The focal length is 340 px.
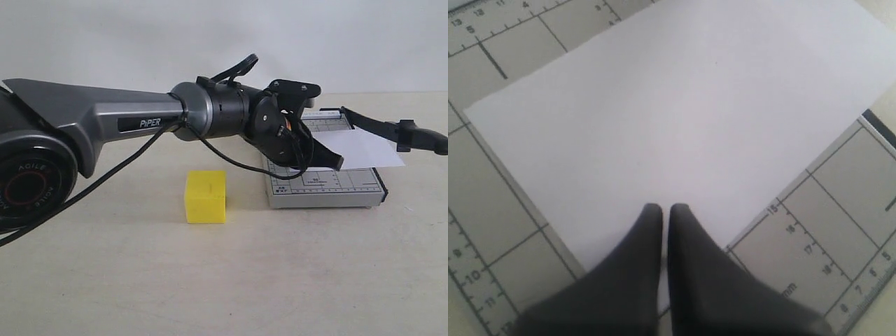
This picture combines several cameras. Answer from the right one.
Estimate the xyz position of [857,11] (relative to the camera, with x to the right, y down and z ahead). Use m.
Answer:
(0.105, -0.079, 0.196)

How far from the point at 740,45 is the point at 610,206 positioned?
0.338ft

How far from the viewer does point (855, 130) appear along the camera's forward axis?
0.165 meters

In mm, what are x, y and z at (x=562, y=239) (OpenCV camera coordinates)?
(-39, 32, 126)

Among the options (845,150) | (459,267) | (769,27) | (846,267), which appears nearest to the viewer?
(459,267)

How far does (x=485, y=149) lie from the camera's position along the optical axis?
5.26 inches

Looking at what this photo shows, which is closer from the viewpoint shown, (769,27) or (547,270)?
(547,270)

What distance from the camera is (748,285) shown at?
6.9cm

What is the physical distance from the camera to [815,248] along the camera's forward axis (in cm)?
14.1

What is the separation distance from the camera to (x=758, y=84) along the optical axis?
166mm

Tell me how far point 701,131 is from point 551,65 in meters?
0.072

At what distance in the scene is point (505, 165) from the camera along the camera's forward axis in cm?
13.3

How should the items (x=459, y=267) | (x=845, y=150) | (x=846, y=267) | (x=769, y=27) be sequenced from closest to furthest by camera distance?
(x=459, y=267) → (x=846, y=267) → (x=845, y=150) → (x=769, y=27)

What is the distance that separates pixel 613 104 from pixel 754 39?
0.267 ft

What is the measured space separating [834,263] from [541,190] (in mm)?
119

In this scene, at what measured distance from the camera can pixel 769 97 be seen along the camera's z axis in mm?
165

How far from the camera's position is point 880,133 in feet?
0.546

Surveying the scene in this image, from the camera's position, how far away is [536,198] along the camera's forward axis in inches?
5.12

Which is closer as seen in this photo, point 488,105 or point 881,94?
point 488,105

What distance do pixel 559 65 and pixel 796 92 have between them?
0.111 metres

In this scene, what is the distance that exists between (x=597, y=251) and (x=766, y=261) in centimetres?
6.5

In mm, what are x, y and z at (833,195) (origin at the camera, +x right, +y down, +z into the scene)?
(71, 19, 151)

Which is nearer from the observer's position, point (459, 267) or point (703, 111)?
point (459, 267)
